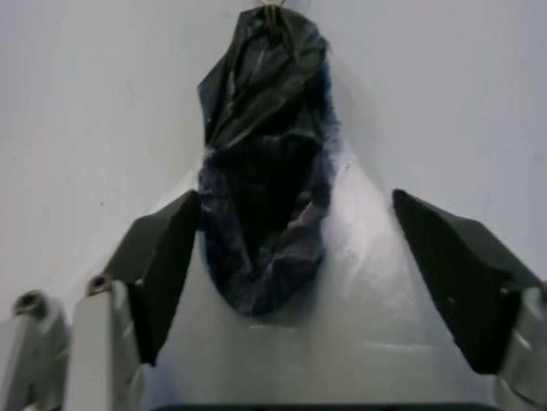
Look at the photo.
[request] Pixel column 348, row 140 or pixel column 101, row 199, which one's closer?
[reply] pixel column 348, row 140
[request] Give me the range from the camera to the dark bunched handles at column 266, row 201. [inches] Roughly is fine. Write numbers in words.
[reply] six inches
[request] How far is pixel column 106, row 242 from me, looking through this camera? [inches] Roughly is fine. Write numbers in words.
[reply] eight inches
